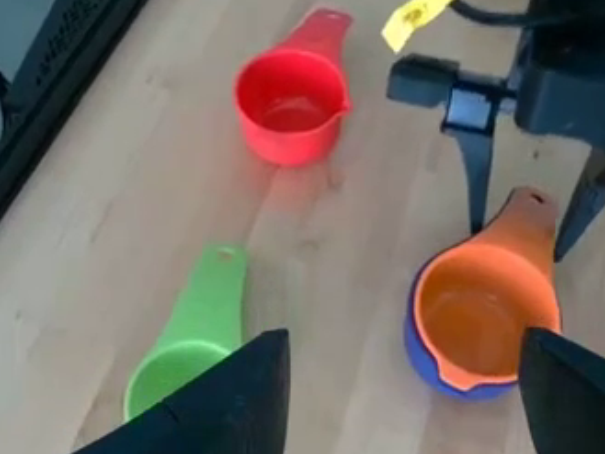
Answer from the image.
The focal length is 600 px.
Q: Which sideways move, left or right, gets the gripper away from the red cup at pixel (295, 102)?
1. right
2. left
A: 1
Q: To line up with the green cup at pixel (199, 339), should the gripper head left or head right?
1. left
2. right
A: 1
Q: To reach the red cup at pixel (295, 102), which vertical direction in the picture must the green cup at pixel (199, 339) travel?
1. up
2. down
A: 1
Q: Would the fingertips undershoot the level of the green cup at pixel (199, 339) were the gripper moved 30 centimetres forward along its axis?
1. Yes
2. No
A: 2
